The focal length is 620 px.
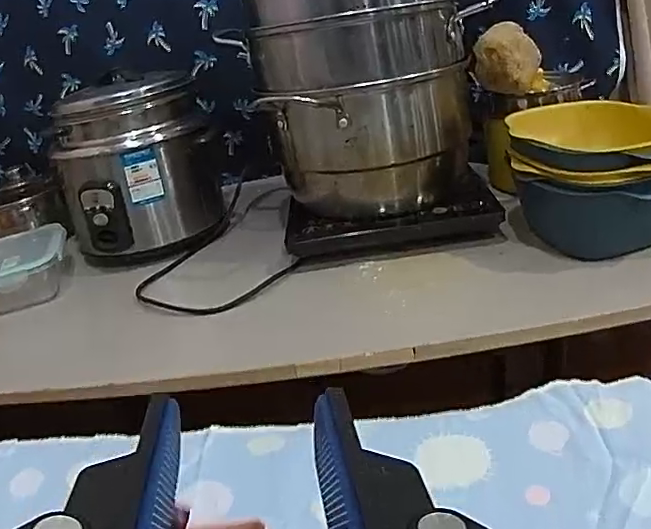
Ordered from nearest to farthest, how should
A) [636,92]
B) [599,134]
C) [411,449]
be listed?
[411,449]
[599,134]
[636,92]

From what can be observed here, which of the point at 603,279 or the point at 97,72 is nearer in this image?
the point at 603,279

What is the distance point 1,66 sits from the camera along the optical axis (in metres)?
1.036

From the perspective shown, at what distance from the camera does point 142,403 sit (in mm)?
615

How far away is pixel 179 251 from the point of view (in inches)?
35.40

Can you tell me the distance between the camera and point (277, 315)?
2.241ft

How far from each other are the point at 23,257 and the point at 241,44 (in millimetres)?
521

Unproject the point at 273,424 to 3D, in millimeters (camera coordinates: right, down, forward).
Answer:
(-52, 166, 630)

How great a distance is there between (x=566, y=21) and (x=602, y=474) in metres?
0.767

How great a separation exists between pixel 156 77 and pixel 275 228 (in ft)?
0.947

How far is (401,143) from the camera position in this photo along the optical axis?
733 mm

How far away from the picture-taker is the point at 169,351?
25.30 inches

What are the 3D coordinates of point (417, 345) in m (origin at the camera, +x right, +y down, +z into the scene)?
(0.089, 0.077, 0.588)

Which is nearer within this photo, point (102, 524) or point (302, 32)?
point (102, 524)

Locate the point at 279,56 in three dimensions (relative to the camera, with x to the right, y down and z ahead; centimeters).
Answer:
(-5.2, -25.0, 71.8)

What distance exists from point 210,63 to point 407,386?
0.673m

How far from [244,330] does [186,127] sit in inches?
13.81

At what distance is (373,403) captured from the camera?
67.3cm

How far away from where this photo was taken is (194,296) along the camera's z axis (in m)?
0.762

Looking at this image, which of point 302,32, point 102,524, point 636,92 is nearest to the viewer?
point 102,524

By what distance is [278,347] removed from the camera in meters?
0.621

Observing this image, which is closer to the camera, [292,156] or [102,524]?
[102,524]

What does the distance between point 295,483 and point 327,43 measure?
477 millimetres
